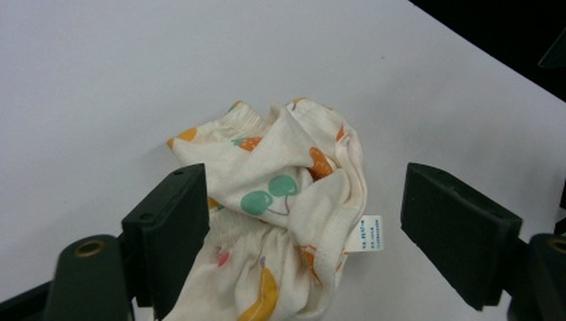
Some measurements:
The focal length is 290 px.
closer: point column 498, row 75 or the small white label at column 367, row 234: small white label at column 367, row 234
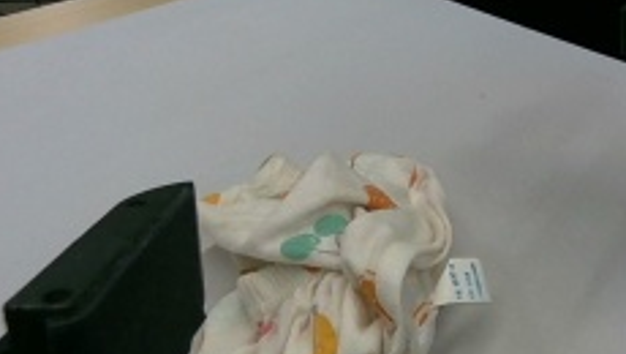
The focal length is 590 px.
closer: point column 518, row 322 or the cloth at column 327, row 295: cloth at column 327, row 295
